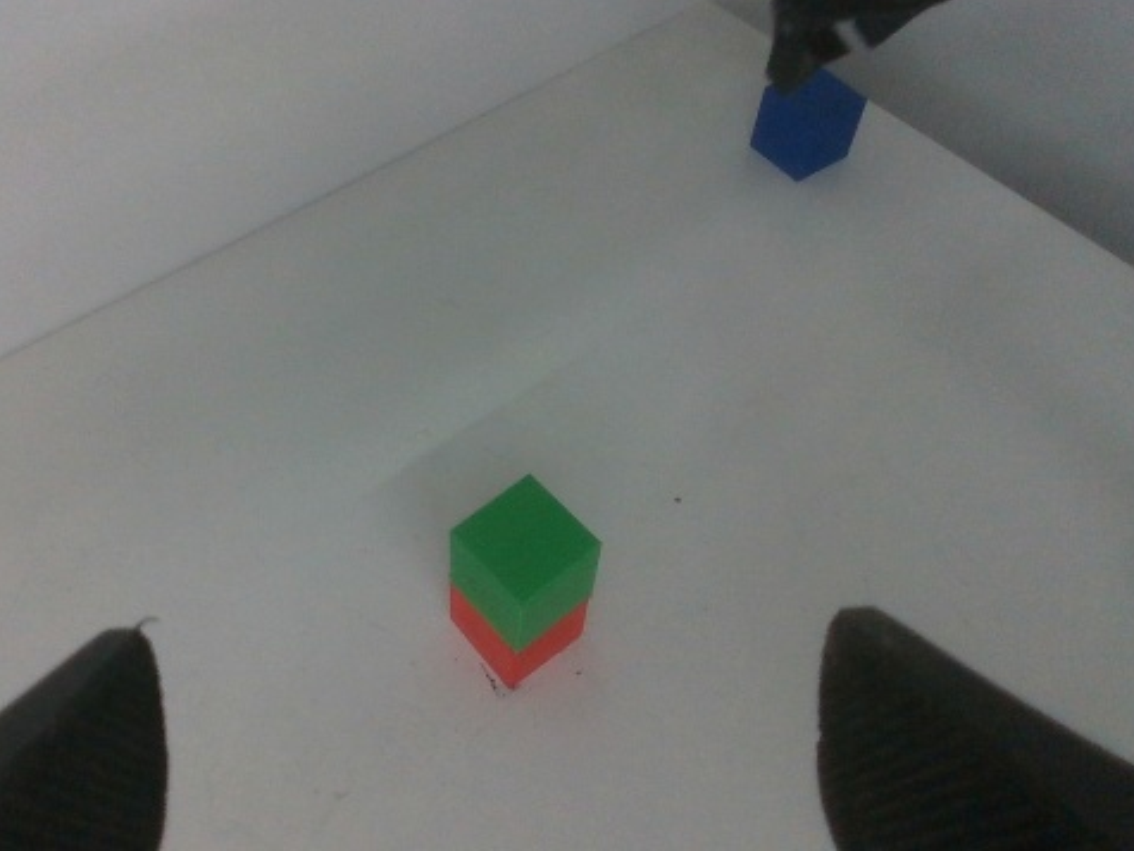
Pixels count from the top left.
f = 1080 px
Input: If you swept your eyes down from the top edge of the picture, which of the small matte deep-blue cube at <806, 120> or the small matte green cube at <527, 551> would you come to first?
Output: the small matte deep-blue cube
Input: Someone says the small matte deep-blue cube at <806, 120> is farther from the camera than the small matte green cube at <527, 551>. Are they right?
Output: yes
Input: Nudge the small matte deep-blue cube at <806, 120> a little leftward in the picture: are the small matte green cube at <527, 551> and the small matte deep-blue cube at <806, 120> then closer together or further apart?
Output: closer together
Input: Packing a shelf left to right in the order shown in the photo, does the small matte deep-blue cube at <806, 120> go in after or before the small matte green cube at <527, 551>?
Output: after
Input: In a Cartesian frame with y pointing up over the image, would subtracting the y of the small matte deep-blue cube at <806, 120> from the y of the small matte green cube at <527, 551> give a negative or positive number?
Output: negative
